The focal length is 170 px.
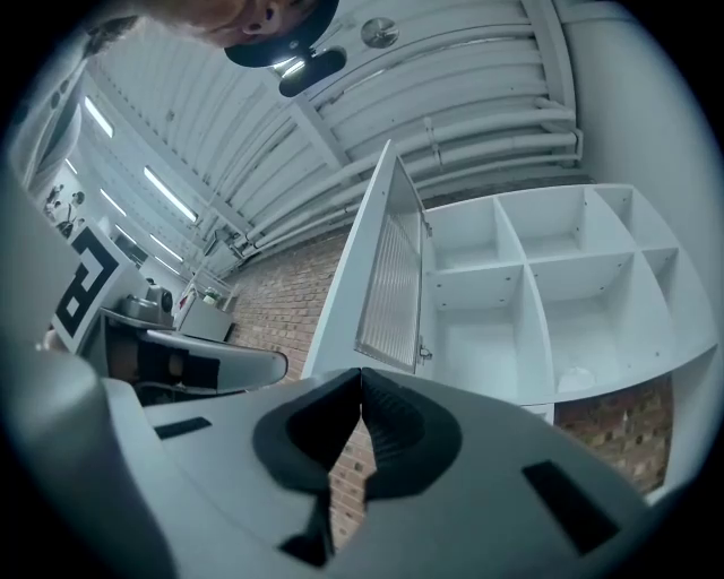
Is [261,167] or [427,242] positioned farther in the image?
[261,167]

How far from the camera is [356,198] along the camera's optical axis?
1.316 metres

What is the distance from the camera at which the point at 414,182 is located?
1.086 m

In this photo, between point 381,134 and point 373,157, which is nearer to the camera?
point 373,157

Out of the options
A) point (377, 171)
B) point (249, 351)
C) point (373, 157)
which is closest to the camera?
point (249, 351)

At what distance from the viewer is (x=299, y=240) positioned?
1.928 m

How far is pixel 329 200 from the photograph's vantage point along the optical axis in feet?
4.434

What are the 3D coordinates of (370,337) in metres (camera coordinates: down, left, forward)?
(0.063, -0.012, 0.202)

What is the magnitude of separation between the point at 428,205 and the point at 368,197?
109.4 cm

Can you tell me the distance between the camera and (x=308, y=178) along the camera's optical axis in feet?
5.157

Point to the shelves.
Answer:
(527, 283)

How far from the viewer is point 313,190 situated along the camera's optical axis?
1271mm

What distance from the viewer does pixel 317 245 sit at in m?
1.622

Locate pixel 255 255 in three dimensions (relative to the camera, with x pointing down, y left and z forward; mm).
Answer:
(-546, 1876, 2738)

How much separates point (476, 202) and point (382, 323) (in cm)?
60.6

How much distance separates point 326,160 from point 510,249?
4.628 ft

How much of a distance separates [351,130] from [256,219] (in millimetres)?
1871

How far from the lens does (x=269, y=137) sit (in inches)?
47.56
